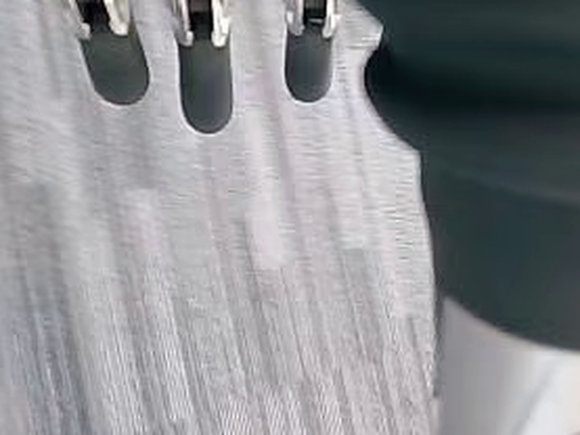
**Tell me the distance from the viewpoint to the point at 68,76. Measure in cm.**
around 59.3 cm

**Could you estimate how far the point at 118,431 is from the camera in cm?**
around 57.1 cm

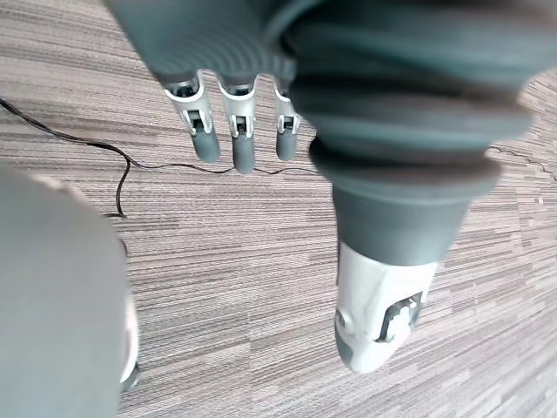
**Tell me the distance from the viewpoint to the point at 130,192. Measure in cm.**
around 52.0 cm

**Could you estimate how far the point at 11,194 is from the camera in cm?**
around 11.6 cm

